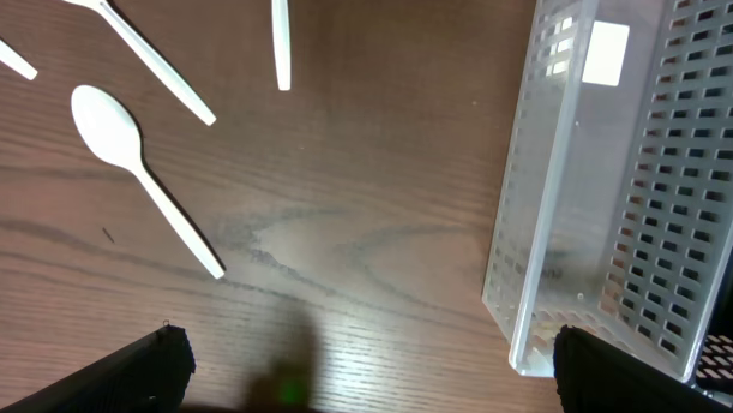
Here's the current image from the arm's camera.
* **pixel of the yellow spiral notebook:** yellow spiral notebook not visible
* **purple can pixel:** not visible
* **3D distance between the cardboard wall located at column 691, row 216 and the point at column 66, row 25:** not in frame
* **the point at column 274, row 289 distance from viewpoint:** 12 inches
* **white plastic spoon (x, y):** column 143, row 179
